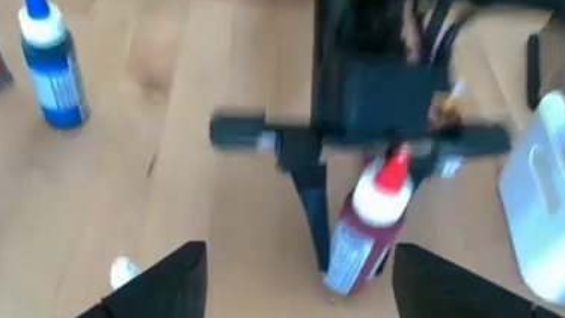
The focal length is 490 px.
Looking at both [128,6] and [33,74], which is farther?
[128,6]

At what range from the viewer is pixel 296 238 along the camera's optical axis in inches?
13.90

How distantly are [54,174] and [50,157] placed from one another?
17mm

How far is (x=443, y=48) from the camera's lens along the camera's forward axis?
0.811ft

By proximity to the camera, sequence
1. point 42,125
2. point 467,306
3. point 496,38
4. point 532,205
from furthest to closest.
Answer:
1. point 496,38
2. point 42,125
3. point 532,205
4. point 467,306

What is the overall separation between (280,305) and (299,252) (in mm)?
42

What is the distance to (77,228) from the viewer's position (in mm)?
332

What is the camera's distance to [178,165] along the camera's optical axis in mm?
380

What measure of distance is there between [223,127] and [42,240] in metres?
0.151

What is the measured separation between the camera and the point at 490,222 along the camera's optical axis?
38.8 cm

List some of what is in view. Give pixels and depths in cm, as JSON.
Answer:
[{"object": "bottle", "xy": [365, 238], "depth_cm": 26.6}]

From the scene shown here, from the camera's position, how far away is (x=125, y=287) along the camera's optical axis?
0.080 metres

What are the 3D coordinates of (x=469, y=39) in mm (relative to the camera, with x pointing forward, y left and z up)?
(544, -201, 128)

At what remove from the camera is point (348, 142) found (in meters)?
0.257

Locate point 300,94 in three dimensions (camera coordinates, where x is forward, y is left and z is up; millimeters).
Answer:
(450, -16, 58)

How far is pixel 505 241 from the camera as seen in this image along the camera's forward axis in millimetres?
378

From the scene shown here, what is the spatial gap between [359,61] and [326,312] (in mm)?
169

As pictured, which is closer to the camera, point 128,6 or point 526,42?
point 128,6
